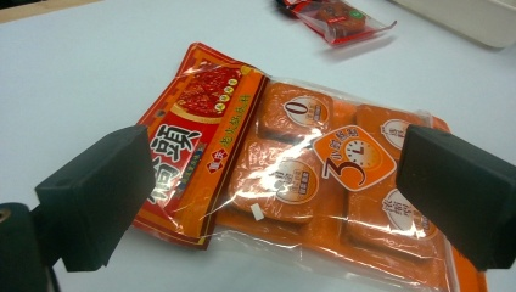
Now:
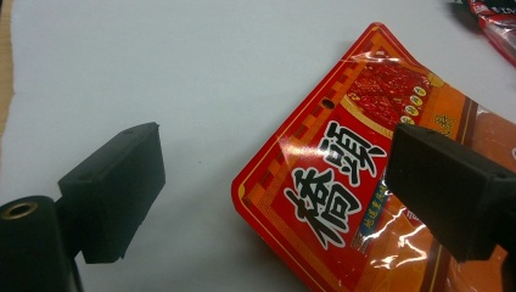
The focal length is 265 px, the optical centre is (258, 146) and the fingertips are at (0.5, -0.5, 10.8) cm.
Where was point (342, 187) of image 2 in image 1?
[167, 165]
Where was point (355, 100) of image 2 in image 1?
[182, 104]
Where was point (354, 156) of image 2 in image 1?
[177, 142]
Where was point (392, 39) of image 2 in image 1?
[210, 50]
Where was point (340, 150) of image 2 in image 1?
[166, 142]
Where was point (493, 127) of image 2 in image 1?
[275, 92]
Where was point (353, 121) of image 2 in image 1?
[178, 119]
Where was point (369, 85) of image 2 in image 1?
[194, 90]
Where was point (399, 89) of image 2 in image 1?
[217, 85]
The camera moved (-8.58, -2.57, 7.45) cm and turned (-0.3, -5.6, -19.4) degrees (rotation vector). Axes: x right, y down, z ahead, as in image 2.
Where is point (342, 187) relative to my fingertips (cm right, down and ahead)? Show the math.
In image 1: (167, 165)
Lens distortion: small
Without the rotation = (167, 165) rotated by (0.3, 5.6, 19.4) degrees = (194, 137)
Shift in x = 194 − 342 = -148 px
Pixels from centre = 194 − 258 = -64 px
Depth = (focal length × move right − pixels from centre × move ahead) ÷ shift = (265 × (-8.58) − (-64) × 7.45) ÷ (-148) = (-2273.7 − (-476.8)) ÷ (-148) = -1796.9 ÷ (-148) = 12.1 cm
Right of the camera = (x − centre x) × depth ÷ focal length = (342 − 258) × 12.1 ÷ 265 = 3.8 cm
Down from the camera = (y − centre y) × depth ÷ focal length = (187 − 146) × 12.1 ÷ 265 = 1.9 cm
From the fingertips = (right, down, depth) − fingertips = (3.8, 1.9, 12.1) − (0.5, -0.5, 10.8) = (3.3, 2.4, 1.3) cm
Would the fingertips close on that exact spot? no
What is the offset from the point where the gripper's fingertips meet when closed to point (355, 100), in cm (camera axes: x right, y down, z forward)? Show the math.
In image 1: (182, 104)
Lens distortion: small
Without the rotation = (182, 104) rotated by (0.3, 5.6, 19.4) degrees = (227, 85)
Shift in x = 227 − 355 = -128 px
Pixels from centre = 227 − 258 = -31 px
Depth = (focal length × move right − pixels from centre × move ahead) ÷ shift = (265 × (-8.58) − (-31) × 7.45) ÷ (-128) = (-2273.7 − (-230.95)) ÷ (-128) = -2042.75 ÷ (-128) = 16.0 cm
Right of the camera = (x − centre x) × depth ÷ focal length = (355 − 258) × 16.0 ÷ 265 = 5.9 cm
Down from the camera = (y − centre y) × depth ÷ focal length = (100 − 146) × 16.0 ÷ 265 = -2.8 cm
From the fingertips = (right, down, depth) − fingertips = (5.9, -2.8, 16.0) − (0.5, -0.5, 10.8) = (5.4, -2.3, 5.2) cm
Would the fingertips close on that exact spot? no
